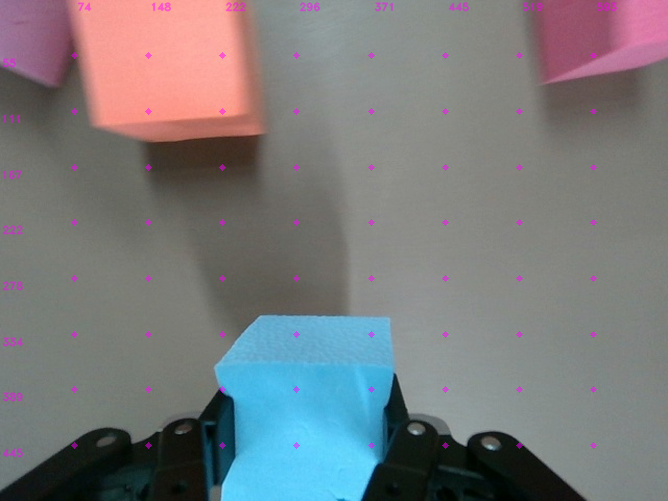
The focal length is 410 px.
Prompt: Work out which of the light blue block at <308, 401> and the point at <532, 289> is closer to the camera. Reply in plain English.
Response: I'd say the light blue block at <308, 401>.

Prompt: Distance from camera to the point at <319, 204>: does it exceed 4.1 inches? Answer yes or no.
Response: yes

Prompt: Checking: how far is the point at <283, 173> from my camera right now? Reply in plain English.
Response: Its depth is about 8.8 inches.

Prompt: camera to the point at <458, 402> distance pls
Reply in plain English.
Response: Depth: 9.8 inches.

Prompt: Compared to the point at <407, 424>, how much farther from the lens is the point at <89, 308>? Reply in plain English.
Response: by 4.3 inches

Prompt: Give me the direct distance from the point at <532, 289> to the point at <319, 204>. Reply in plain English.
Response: Close to 5.4 inches.

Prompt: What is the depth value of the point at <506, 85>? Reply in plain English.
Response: About 8.8 inches.

